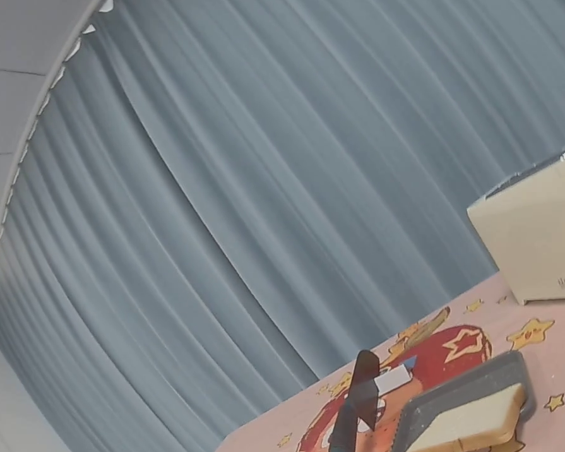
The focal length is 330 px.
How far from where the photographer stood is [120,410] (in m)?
2.008

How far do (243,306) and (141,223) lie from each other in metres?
0.660

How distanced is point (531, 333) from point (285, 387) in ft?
4.161

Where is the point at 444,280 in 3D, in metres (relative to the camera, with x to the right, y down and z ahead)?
(0.548, 0.173, 1.026)

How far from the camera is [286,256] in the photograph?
1.277 meters

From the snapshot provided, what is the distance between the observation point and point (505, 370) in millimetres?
254

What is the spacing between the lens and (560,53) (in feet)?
2.635

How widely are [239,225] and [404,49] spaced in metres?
0.884

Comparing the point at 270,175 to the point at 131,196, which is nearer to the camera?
the point at 270,175

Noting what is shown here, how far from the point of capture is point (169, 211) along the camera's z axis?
1.508m

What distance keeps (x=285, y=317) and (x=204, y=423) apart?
0.931 m

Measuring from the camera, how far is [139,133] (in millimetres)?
1554

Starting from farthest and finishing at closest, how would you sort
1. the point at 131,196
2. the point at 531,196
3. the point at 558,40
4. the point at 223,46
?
the point at 131,196
the point at 223,46
the point at 558,40
the point at 531,196

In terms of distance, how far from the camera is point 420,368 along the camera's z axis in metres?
0.413

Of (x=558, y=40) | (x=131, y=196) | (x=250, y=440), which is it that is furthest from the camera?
(x=131, y=196)

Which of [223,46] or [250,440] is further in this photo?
[223,46]

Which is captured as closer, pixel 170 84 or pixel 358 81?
pixel 358 81

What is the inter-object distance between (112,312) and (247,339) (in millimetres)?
911

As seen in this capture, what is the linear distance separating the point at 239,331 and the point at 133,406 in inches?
45.69

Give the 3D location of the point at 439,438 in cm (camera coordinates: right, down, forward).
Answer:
(11.7, 16.6, 20.0)

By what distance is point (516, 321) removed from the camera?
1.078 feet

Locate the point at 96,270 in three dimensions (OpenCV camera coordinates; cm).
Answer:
(-104.6, 19.7, 182.0)

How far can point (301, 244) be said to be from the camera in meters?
1.282
